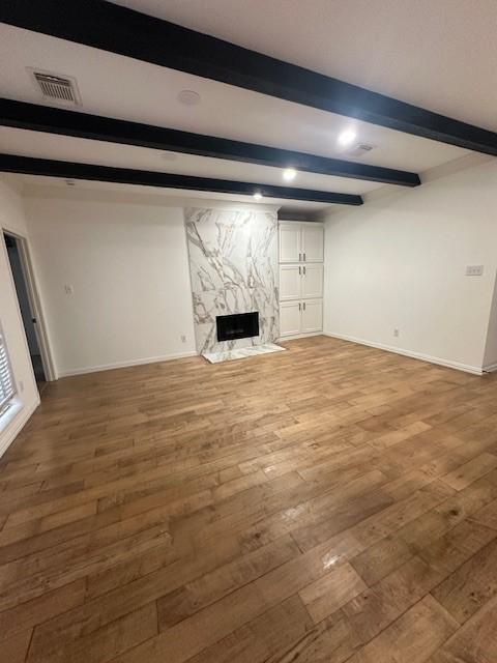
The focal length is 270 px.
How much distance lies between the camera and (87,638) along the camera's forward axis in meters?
1.06

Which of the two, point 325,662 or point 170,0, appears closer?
point 325,662

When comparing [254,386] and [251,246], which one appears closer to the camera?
[254,386]

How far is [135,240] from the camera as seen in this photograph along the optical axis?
4.21 metres

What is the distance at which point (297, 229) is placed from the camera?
5375 mm

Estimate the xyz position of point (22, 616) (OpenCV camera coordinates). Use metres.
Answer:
(-0.96, 1.22, 1.14)

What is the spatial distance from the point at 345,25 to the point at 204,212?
3.40 metres

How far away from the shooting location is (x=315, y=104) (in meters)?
1.81

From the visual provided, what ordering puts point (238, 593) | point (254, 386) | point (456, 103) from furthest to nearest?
point (254, 386) → point (456, 103) → point (238, 593)

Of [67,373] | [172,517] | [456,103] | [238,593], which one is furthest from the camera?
[67,373]

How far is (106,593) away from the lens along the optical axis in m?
1.22

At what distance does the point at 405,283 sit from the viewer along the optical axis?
4.20m

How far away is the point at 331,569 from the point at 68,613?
1181mm

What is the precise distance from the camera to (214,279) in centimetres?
477

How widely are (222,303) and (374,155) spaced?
304cm

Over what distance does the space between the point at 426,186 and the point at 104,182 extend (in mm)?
4392

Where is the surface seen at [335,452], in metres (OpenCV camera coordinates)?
(0.70, 0.96, 2.13)

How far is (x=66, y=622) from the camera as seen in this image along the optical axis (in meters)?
1.12

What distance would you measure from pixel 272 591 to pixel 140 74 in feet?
9.55

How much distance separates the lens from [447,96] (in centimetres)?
201

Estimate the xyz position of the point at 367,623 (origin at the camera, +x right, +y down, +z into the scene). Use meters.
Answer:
(0.48, 1.18, 1.08)

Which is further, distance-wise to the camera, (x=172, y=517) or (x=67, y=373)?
(x=67, y=373)

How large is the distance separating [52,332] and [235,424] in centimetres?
320
